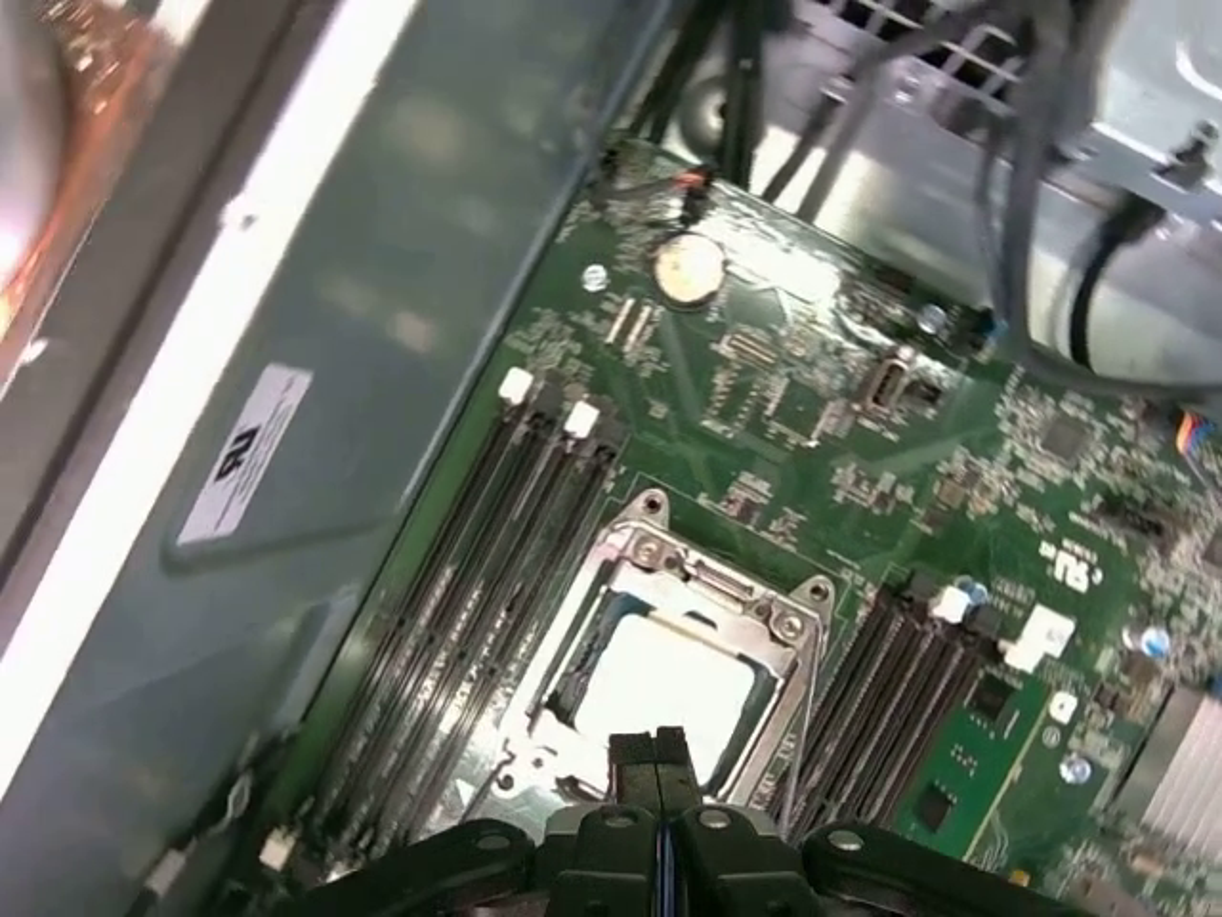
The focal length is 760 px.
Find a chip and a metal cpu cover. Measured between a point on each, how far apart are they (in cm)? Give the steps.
Chip: pixel (936, 803), depth ~ 20.7 cm
Metal cpu cover: pixel (680, 640), depth ~ 21.7 cm
Gap in the image plane ~ 8.2 cm
Depth gap = 21.7 - 20.7 = 1.0 cm
Total distance = sqrt(gap in the image plane**2 + depth gap**2) = sqrt(8.2**2 + 1.0**2) = 8.3 cm
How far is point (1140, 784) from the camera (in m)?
0.22
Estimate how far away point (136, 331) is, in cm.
7.7
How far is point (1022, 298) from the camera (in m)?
0.19
